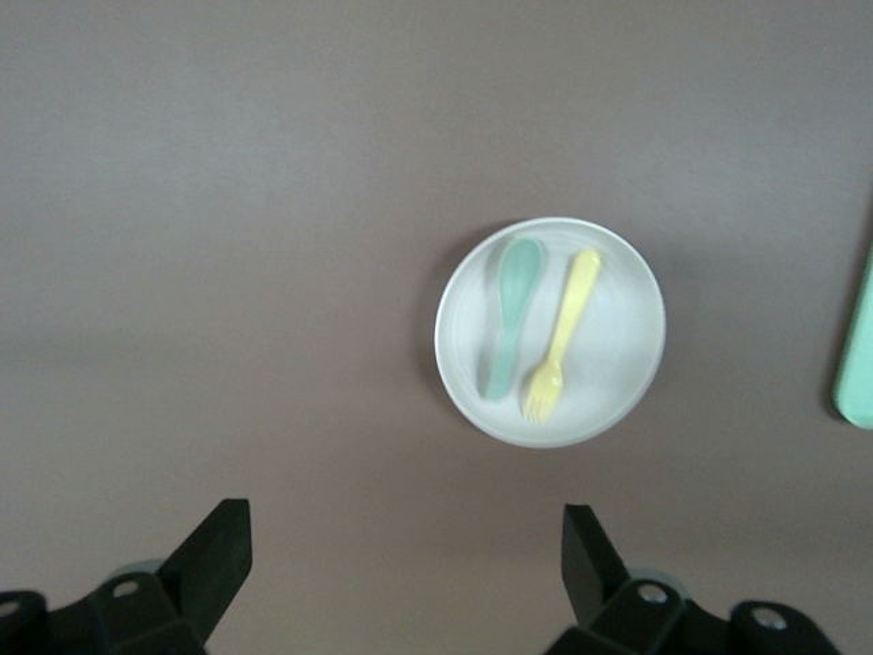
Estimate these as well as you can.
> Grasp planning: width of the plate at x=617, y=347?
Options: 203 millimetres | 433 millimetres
203 millimetres
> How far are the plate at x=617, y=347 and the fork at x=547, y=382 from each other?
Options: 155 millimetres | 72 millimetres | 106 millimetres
72 millimetres
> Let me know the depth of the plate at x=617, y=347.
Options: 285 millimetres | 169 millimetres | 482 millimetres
482 millimetres
